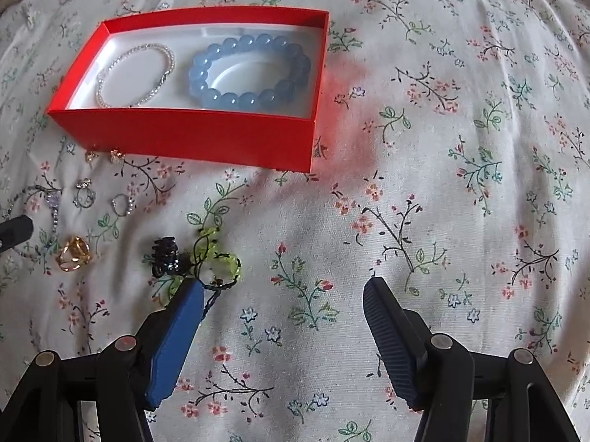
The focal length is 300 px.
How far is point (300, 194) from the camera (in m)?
0.182
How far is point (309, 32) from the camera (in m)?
0.173
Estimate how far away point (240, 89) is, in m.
0.171
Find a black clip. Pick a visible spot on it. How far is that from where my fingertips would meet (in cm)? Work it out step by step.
Where the fingertips would meet: at (288, 288), depth ≈ 12.9 cm
Black clip: at (165, 257), depth ≈ 17.4 cm
Ahead = object depth - fingertip depth = 17.4 - 12.9 = 4.5 cm
Right of the fingertips ≈ -7.6 cm
Down from the fingertips ≈ -0.5 cm
Distance = sqrt(ahead^2 + right^2 + down^2) = sqrt(4.5^2 + (-7.6)^2 + (-0.5)^2) = 8.8 cm
